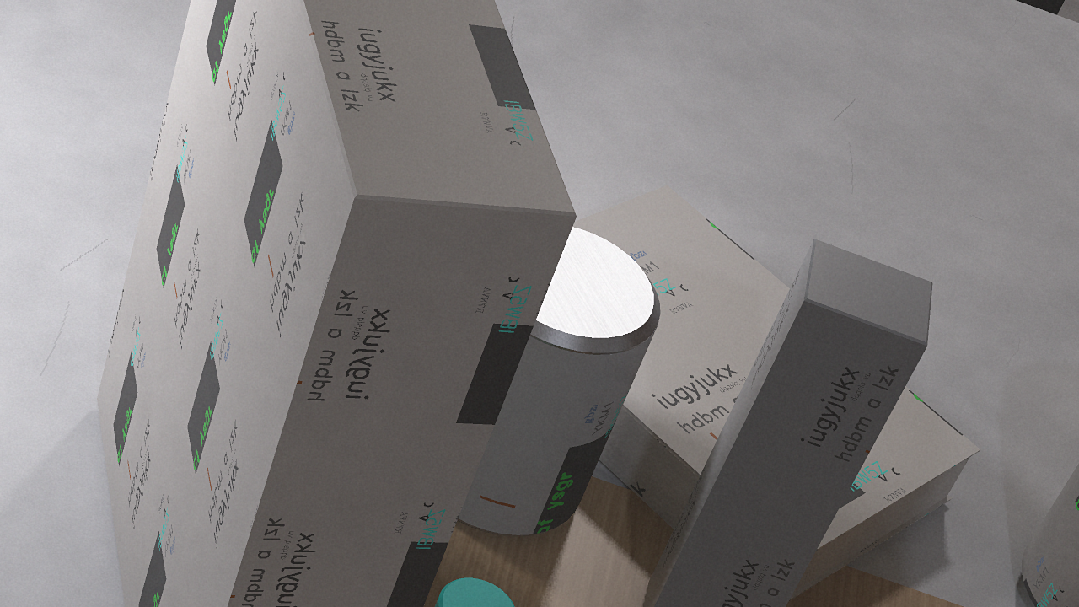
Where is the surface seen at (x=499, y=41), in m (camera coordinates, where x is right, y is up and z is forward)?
(-0.012, 0.076, 0.651)

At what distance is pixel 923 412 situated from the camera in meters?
0.991

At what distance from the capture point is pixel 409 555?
0.678 m

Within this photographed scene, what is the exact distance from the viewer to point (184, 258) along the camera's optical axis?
29.87 inches

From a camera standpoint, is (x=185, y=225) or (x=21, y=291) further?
(x=21, y=291)

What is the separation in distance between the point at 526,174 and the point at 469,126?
0.023 m

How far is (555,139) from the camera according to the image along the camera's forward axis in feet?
3.708

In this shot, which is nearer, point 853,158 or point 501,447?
point 501,447

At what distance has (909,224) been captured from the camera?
116.7 cm

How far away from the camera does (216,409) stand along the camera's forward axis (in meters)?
0.703

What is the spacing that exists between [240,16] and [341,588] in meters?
0.182

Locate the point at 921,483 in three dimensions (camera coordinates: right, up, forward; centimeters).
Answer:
(16.3, -7.7, 95.4)

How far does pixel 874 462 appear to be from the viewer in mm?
955

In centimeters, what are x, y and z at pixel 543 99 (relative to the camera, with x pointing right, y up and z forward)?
(0.2, 10.6, 115.5)

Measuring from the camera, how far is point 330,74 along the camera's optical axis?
24.15 inches

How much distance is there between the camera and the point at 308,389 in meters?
0.620

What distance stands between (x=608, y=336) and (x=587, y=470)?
0.254 ft

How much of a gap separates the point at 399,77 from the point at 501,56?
0.037 m

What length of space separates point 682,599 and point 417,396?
0.257 metres

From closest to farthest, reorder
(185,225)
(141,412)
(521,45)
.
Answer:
1. (185,225)
2. (141,412)
3. (521,45)

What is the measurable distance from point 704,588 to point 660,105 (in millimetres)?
395

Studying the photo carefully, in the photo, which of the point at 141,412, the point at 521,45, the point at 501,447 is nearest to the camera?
the point at 141,412
